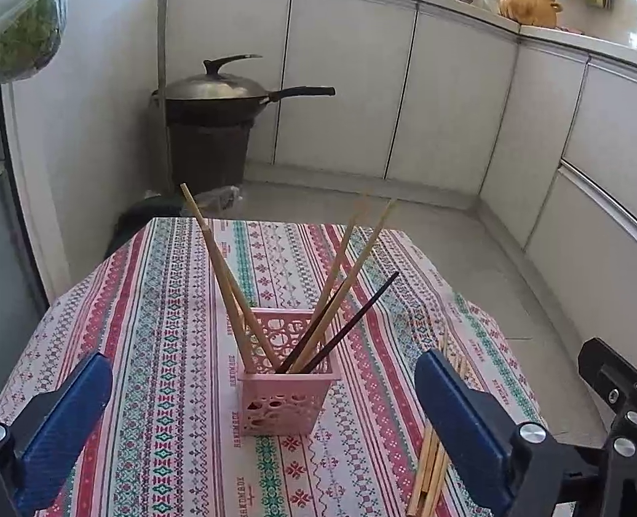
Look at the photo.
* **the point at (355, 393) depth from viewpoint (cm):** 38.8
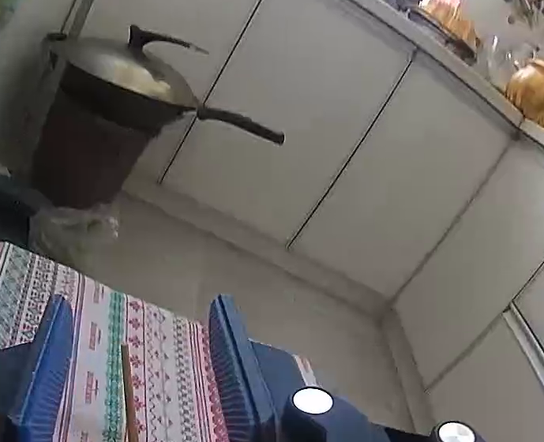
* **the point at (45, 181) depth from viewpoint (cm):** 98.3
